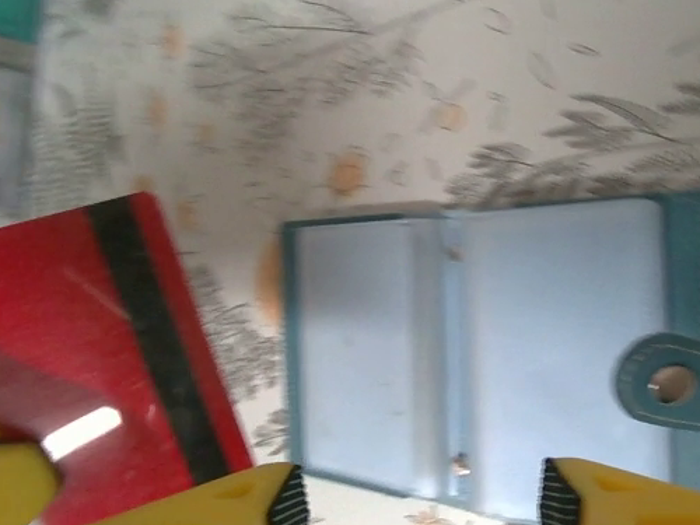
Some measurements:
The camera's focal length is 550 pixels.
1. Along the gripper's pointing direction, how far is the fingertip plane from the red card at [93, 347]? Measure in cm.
In the pointing direction, the distance still to close between the jaws and the red card at [93, 347] is 5 cm.
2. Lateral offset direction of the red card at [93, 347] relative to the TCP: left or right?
To line up with the red card at [93, 347], the gripper must shift left.
